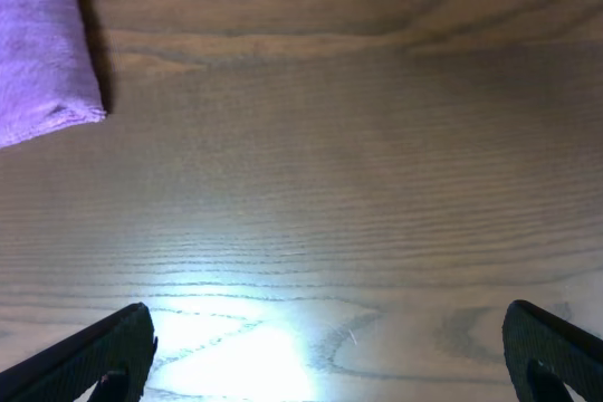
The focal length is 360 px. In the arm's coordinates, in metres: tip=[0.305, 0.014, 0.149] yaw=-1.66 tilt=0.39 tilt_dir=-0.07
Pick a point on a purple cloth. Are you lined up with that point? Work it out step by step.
Purple cloth: at (32, 88)
Going straight down, the gripper lands at: (324, 240)
Offset right in the picture ≈ -0.191 m
Offset up in the picture ≈ 0.100 m
Picture right, in the arm's axes = (cos(yaw), sin(yaw)) = (cos(-1.66), sin(-1.66)) = (-0.089, -0.996)
Picture up, in the arm's axes = (-sin(yaw), cos(yaw)) = (0.996, -0.089)
Move = offset right × picture right + offset up × picture up = -0.191 × (-0.089, -0.996) + 0.100 × (0.996, -0.089) = (0.117, 0.181) m
Goal = tip + move = (0.305, 0.014) + (0.117, 0.181) = (0.422, 0.195) m
Length of the move = √(0.117² + 0.181²) = 0.216 m
Lined up (within 0.02 m)? 0.216 ≥ 0.02, so no
